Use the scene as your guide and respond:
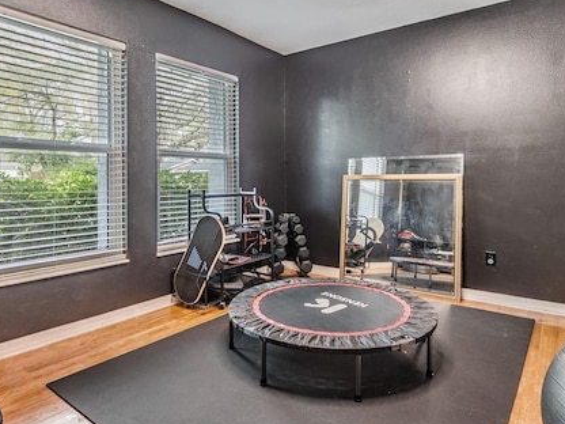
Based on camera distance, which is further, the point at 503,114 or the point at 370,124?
the point at 370,124

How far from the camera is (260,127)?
4.69 metres

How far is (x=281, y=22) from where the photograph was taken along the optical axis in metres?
3.94

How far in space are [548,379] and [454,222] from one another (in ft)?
8.46

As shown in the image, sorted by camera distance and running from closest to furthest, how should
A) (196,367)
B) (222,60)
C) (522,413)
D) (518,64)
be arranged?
(522,413) < (196,367) < (518,64) < (222,60)

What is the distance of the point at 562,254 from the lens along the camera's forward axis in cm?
338

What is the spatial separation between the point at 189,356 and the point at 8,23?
260 cm

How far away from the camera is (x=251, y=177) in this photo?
463 centimetres

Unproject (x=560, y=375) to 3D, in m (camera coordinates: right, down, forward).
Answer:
(0.97, 0.57, 1.38)

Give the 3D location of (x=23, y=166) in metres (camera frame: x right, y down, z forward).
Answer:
(-1.85, -0.33, 2.76)

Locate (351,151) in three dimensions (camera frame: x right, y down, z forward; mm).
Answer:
(826, -738, 4573)

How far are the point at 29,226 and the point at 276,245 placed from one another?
2393 mm

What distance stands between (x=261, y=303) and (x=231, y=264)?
1008 mm

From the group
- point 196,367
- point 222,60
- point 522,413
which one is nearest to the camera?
point 522,413

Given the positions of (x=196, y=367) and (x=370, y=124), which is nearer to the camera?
(x=196, y=367)

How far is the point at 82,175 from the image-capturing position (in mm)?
3104

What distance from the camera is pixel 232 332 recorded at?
2759mm

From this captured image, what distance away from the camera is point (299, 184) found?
5034mm

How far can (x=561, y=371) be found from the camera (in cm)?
139

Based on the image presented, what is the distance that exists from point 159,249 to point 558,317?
3576mm

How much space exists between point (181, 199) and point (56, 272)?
4.33ft

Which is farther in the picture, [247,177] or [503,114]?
[247,177]

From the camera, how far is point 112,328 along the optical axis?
318 centimetres
